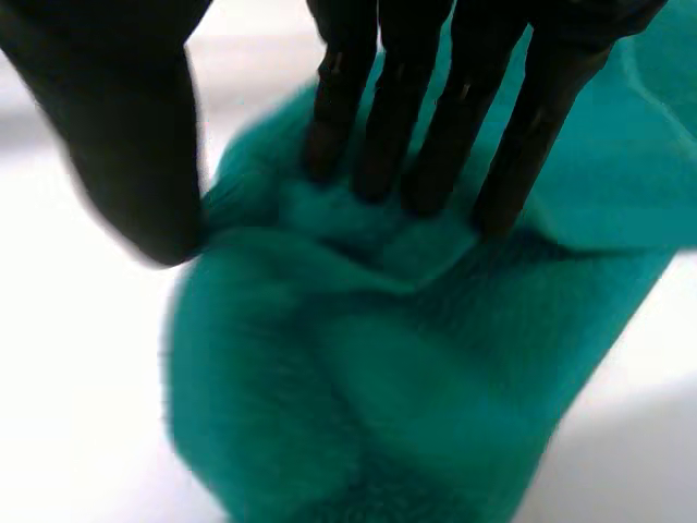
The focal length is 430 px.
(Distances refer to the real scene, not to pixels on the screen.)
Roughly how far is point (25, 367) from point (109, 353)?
3.6cm

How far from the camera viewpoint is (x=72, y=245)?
0.21 metres

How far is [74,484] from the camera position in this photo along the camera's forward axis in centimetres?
16.6

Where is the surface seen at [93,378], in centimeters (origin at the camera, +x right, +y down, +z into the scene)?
(-10.9, 5.2, 18.4)

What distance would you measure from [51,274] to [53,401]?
0.203 ft

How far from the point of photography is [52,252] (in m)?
0.21

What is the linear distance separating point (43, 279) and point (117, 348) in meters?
0.06

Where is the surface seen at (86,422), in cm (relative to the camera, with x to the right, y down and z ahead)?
(-10.7, 6.8, 17.7)

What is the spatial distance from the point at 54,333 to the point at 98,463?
6.3 centimetres

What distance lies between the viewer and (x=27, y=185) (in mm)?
228

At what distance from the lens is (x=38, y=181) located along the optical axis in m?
0.23

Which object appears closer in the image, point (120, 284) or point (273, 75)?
point (120, 284)

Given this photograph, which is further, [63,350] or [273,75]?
[273,75]

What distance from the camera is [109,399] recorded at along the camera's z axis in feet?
0.59

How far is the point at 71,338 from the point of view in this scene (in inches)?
7.57

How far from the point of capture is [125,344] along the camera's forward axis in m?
0.19
